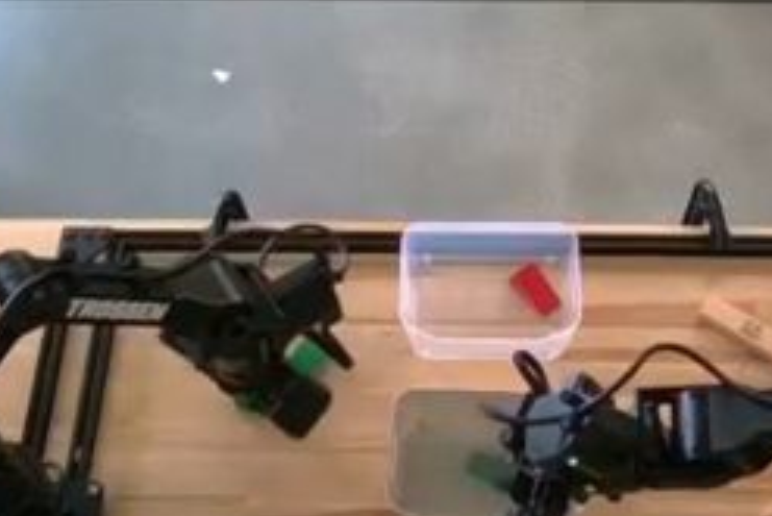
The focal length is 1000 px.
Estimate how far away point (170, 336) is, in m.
1.03
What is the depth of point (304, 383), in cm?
102.9
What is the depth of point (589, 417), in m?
0.77
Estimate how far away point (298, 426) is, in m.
1.02
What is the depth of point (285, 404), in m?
1.02
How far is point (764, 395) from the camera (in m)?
0.75
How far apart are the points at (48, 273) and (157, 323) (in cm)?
11.0
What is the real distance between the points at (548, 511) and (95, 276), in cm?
42.3
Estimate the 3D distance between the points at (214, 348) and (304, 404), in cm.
14.3
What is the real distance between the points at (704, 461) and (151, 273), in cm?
46.9
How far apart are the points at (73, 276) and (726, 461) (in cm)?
51.5
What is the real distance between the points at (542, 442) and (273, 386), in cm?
35.3
